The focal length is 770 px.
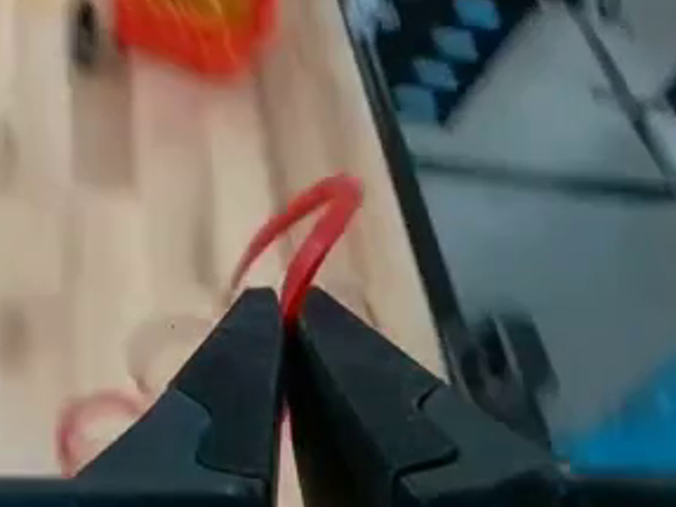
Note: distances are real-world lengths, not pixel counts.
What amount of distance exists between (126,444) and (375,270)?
0.44 metres

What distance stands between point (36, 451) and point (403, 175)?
319 mm

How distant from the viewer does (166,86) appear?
1.696ft

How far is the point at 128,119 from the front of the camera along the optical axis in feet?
1.59

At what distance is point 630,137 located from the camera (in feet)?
7.81

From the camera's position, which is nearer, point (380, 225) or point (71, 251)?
point (71, 251)

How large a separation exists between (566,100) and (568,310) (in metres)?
0.79

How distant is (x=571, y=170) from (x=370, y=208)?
1750 mm

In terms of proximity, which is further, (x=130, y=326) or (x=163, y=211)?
(x=163, y=211)

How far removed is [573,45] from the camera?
2.57 meters

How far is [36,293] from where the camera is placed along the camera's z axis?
39.2 centimetres

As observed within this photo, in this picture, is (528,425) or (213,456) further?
(528,425)

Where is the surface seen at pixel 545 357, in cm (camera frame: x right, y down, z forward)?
(10.9, 5.5, 44.0)

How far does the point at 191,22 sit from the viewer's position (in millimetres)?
492

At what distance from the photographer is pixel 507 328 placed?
0.44 m

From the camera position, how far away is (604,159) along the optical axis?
7.411 ft

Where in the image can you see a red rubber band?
[295,241]

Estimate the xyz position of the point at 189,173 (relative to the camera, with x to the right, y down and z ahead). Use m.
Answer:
(-0.096, -0.052, 0.483)
